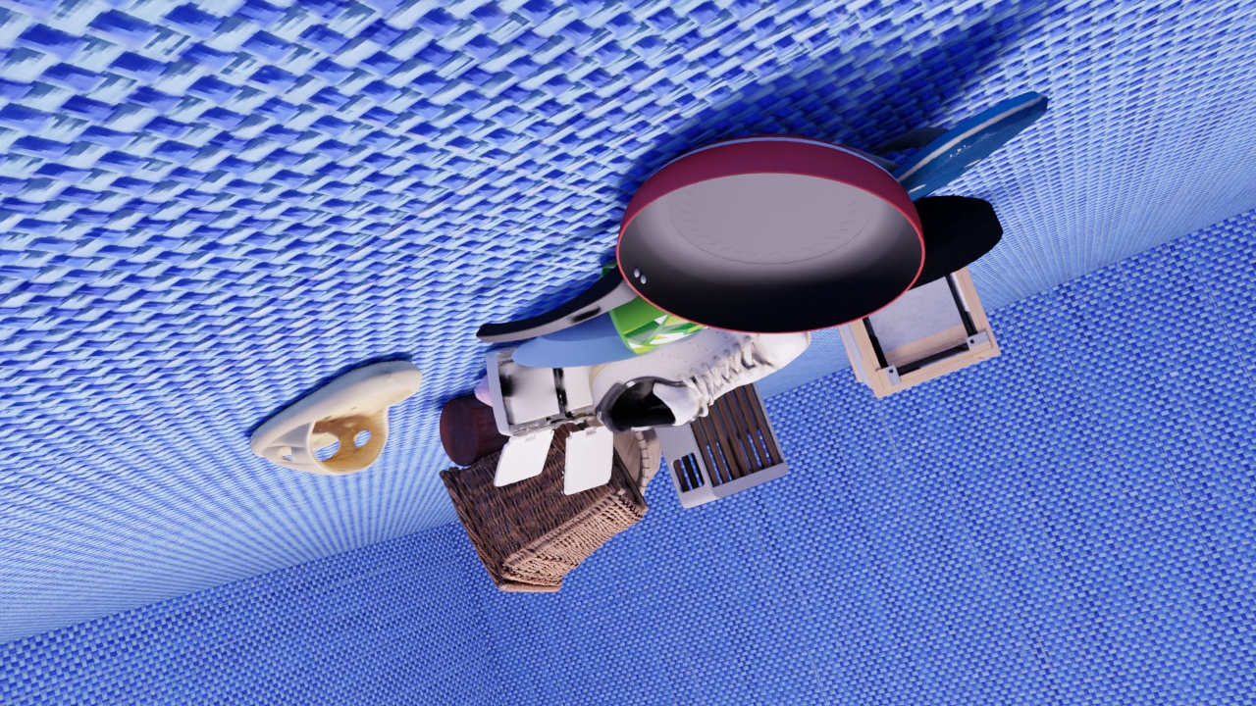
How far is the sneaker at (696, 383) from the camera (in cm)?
91.7
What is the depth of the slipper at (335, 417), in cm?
90.5
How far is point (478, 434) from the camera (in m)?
1.106
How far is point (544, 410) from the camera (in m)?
0.955
